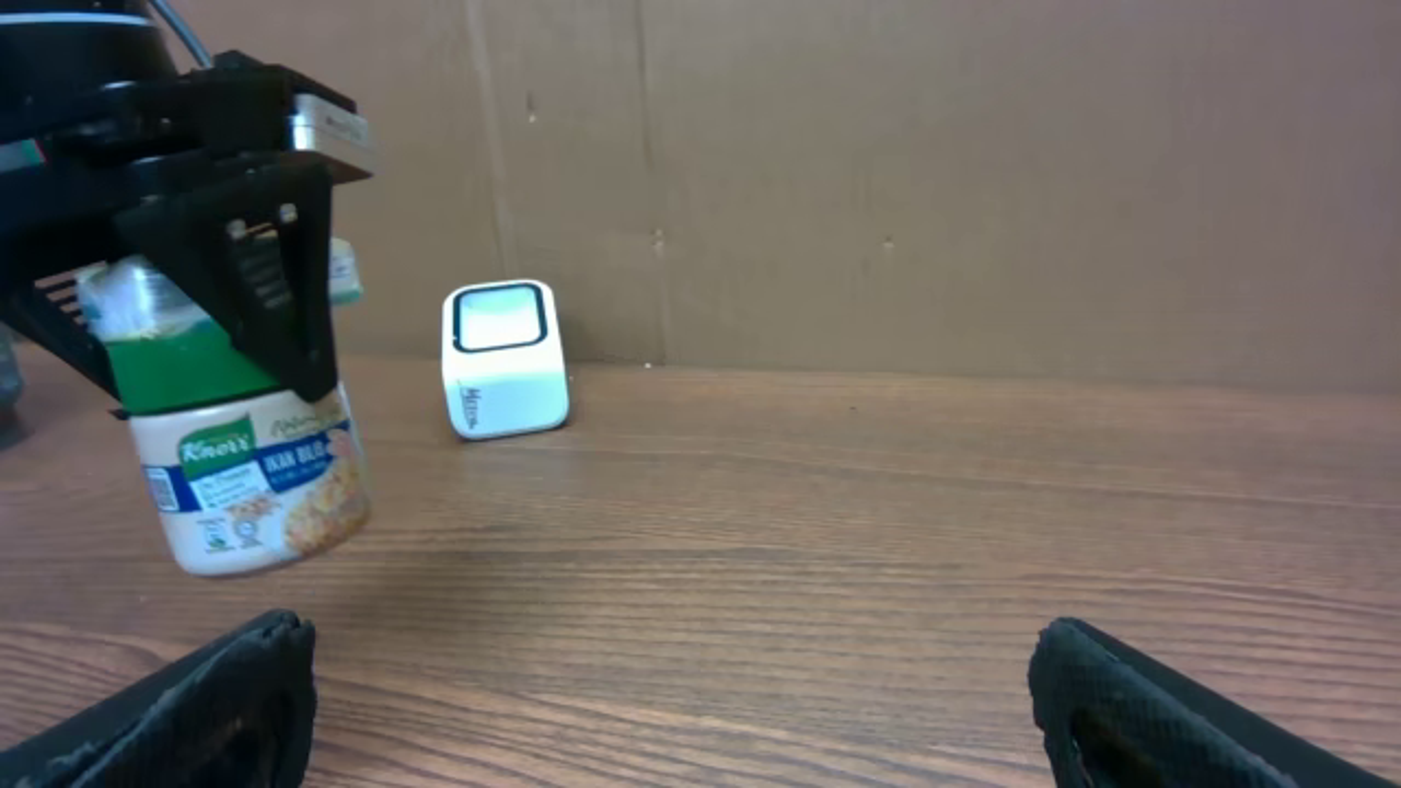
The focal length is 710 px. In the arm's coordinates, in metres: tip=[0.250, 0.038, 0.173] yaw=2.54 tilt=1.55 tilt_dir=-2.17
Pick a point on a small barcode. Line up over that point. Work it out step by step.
Small barcode: pixel (158, 480)
Going straight down, the gripper lands: below the image
Error right in the image ≈ -0.177 m
Error up in the image ≈ 0.124 m
Image right, in the arm's axes = (cos(yaw), sin(yaw)) = (cos(2.54), sin(2.54)) = (-0.824, 0.566)
Image up, in the arm's axes = (-sin(yaw), cos(yaw)) = (-0.566, -0.824)
Move = error right × image right + error up × image up = -0.177 × (-0.824, 0.566) + 0.124 × (-0.566, -0.824) = (0.076, -0.202) m
New position = tip + move = (0.250, 0.038) + (0.076, -0.202) = (0.326, -0.164) m
Distance to move = √(0.076² + (-0.202)²) = 0.216 m
Lined up before the move (within 0.02 m)? 0.216 ≥ 0.02, so no
